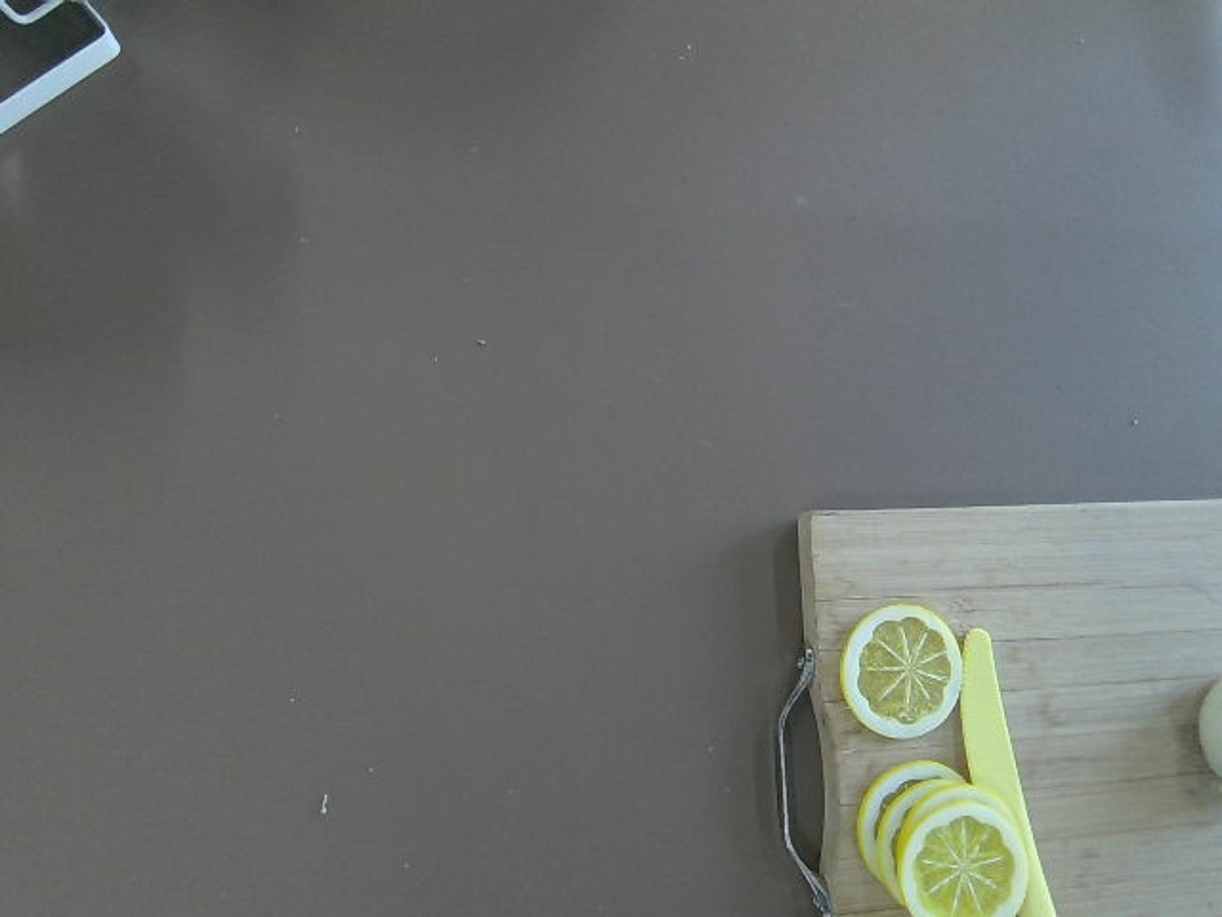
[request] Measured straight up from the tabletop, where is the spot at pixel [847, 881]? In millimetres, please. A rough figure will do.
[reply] The spot at pixel [847, 881] is 17 millimetres above the tabletop.
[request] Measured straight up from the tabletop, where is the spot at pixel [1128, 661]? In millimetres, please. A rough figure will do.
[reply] Relative to the tabletop, the height of the spot at pixel [1128, 661] is 17 millimetres.
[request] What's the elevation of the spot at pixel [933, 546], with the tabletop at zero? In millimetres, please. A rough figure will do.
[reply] Measured up from the tabletop, the spot at pixel [933, 546] is at 16 millimetres.
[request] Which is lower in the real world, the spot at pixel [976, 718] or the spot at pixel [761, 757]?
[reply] The one that's lower is the spot at pixel [761, 757].
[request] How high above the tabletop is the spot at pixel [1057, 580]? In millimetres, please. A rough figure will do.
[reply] Measured up from the tabletop, the spot at pixel [1057, 580] is at 16 millimetres.
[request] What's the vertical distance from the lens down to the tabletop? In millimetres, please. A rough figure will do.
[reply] The camera is 396 millimetres above the tabletop.
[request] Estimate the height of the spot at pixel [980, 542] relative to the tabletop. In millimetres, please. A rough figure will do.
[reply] Measured up from the tabletop, the spot at pixel [980, 542] is at 16 millimetres.
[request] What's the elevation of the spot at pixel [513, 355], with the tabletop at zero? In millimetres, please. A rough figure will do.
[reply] Relative to the tabletop, the height of the spot at pixel [513, 355] is 0 millimetres.
